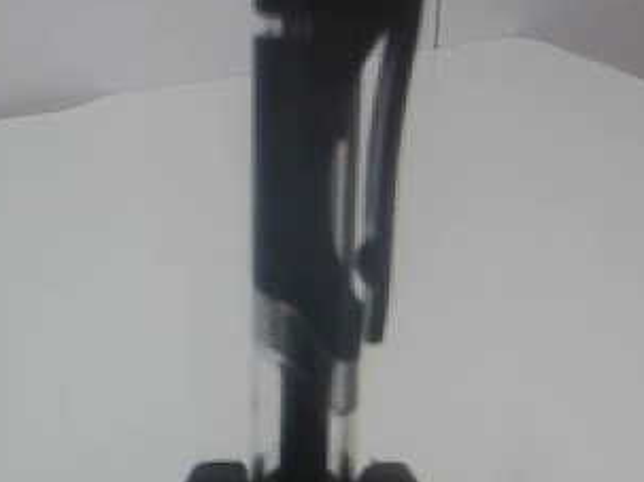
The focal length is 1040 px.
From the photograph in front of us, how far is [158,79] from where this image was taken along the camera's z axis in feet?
2.730

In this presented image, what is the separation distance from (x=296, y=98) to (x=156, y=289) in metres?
0.455

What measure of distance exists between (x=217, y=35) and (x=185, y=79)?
0.143 ft

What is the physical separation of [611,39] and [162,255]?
598mm

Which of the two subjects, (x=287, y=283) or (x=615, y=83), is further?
(x=615, y=83)

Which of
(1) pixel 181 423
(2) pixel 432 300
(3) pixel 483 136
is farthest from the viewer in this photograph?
(3) pixel 483 136

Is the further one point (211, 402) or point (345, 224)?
point (211, 402)

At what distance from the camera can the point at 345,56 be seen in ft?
0.300

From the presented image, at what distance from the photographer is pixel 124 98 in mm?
812

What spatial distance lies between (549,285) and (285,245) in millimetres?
471

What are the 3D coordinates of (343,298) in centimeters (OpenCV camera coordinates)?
(0.2, 0.5, 9.9)

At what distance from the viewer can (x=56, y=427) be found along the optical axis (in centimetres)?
43.1

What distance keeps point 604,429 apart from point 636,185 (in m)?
0.271

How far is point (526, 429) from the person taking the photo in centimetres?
43.8

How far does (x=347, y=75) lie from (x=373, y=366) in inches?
15.48

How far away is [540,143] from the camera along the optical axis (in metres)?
0.734

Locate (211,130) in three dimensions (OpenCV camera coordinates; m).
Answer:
(-0.080, -0.080, 0.751)

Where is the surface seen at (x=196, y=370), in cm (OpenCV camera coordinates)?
(-5.7, 5.9, 47.2)

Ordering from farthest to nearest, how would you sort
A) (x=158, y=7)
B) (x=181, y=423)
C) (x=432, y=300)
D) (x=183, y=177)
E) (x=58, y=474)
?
(x=158, y=7)
(x=183, y=177)
(x=432, y=300)
(x=181, y=423)
(x=58, y=474)

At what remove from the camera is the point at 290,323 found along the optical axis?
10.0 cm

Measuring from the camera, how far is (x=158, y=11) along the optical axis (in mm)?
810

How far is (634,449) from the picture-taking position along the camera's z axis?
429 mm
